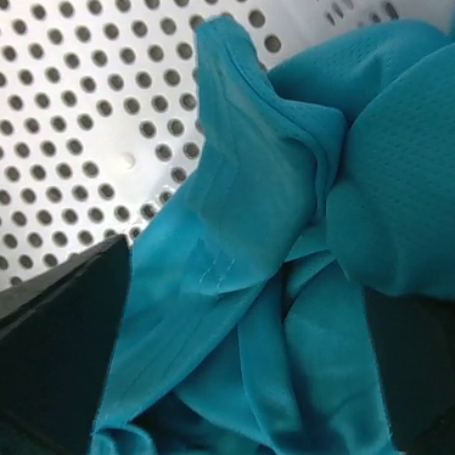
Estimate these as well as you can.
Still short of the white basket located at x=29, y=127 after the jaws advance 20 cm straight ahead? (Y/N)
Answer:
N
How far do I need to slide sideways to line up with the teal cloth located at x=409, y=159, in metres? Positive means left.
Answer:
-0.034
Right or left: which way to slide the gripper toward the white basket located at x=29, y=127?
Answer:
left
